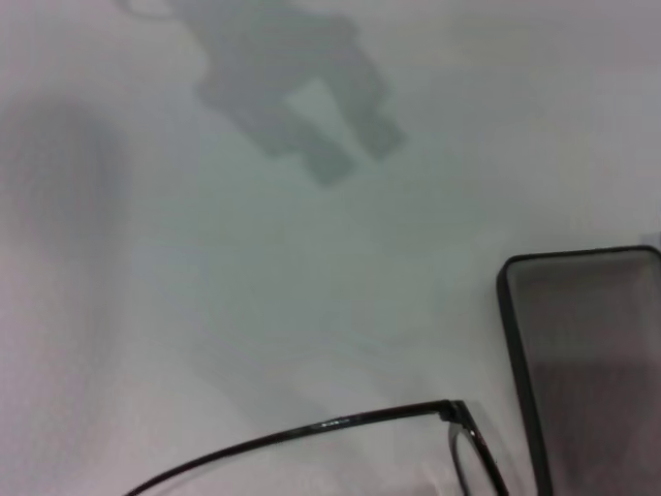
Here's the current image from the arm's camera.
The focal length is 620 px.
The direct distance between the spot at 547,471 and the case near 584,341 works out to 5 cm.
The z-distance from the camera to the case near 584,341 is 26 cm.
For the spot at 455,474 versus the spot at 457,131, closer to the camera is the spot at 455,474.
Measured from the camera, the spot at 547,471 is 24 cm away.
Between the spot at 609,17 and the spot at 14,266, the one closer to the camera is the spot at 14,266.
